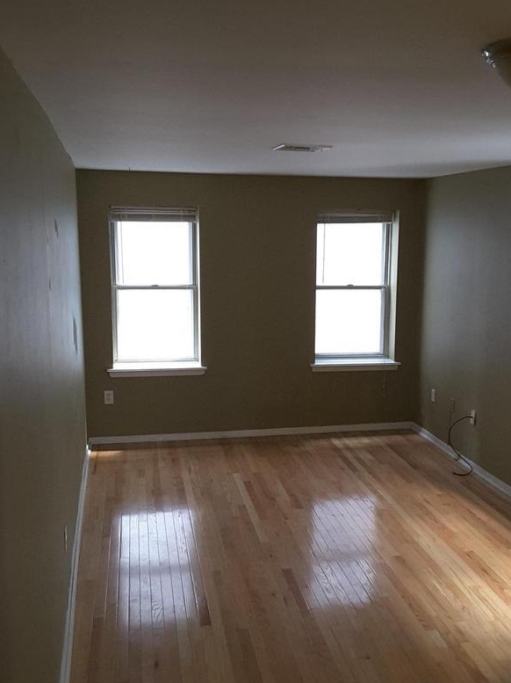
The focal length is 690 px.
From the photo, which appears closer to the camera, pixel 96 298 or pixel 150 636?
pixel 150 636

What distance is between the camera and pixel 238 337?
19.7 feet

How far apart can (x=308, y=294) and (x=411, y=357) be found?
1.17m

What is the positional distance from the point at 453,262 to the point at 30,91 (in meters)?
4.03

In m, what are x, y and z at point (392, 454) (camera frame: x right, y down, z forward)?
(1.15, 0.94, 5.70)

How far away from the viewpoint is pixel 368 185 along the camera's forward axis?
19.9ft

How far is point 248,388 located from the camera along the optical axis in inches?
240

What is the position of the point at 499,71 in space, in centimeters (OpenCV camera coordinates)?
(61, -67, 170)

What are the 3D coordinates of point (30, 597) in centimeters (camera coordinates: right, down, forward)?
(-63, 72, 195)

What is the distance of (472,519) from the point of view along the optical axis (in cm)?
439

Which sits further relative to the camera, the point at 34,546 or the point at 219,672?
the point at 219,672

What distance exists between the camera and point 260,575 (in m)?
3.68

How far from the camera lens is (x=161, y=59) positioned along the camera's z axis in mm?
1849

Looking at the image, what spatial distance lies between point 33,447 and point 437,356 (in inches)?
173

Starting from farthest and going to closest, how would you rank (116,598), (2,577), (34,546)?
(116,598), (34,546), (2,577)

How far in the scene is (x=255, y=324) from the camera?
603cm

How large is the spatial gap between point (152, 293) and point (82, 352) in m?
0.80

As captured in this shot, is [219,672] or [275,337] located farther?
[275,337]

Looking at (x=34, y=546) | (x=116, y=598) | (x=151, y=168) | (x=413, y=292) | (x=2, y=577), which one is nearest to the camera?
(x=2, y=577)

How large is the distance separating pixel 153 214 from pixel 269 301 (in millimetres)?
1227

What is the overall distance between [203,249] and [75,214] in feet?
3.72

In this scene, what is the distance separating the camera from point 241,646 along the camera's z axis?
3.05m

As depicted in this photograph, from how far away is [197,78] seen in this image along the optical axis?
2075mm
